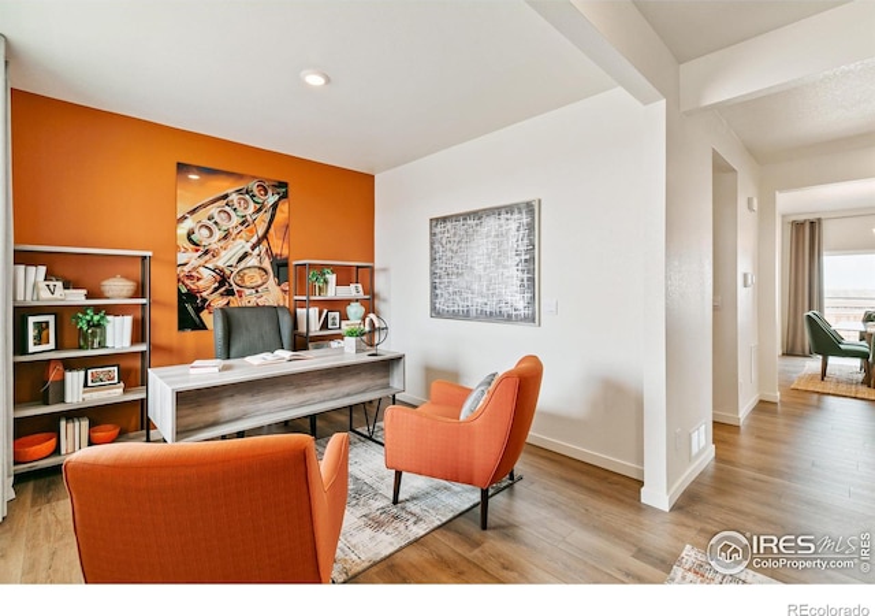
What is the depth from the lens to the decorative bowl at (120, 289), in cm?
305.9
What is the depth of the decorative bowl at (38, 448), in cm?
267.4
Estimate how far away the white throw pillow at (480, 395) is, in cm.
230.0
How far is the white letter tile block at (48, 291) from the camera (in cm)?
273.2
